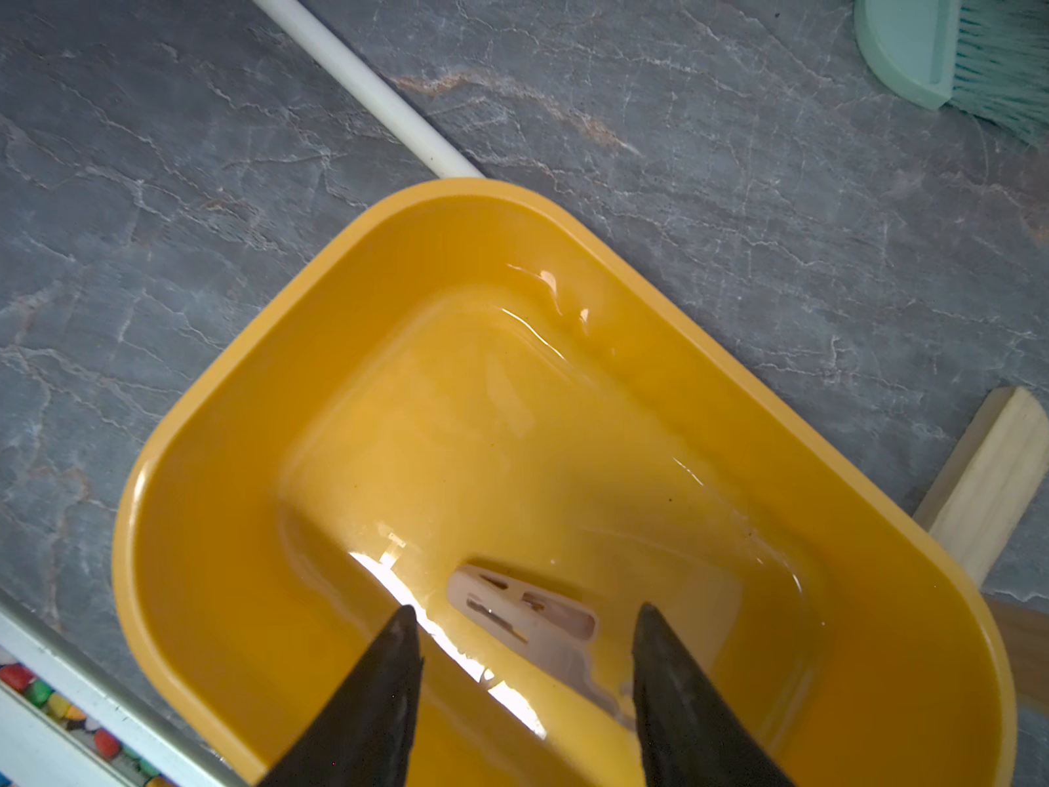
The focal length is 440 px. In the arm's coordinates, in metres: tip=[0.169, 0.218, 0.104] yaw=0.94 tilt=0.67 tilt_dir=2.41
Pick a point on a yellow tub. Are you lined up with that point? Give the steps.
Yellow tub: pixel (231, 421)
Spot straight below the gripper: (508, 559)
Gap right in the picture ≈ -0.087 m
Gap up in the picture ≈ 0.045 m
Picture right, in the arm's axes = (cos(yaw), sin(yaw)) = (cos(0.94), sin(0.94)) = (0.590, 0.808)
Picture up, in the arm's axes = (-sin(yaw), cos(yaw)) = (-0.808, 0.590)
Move = gap right × picture right + gap up × picture up = -0.087 × (0.590, 0.808) + 0.045 × (-0.808, 0.590) = (-0.088, -0.044) m
New position = tip + move = (0.169, 0.218) + (-0.088, -0.044) = (0.081, 0.174) m
Distance to move = √((-0.088)² + (-0.044)²) = 0.098 m
Lined up (within 0.02 m)? 0.098 ≥ 0.02, so no
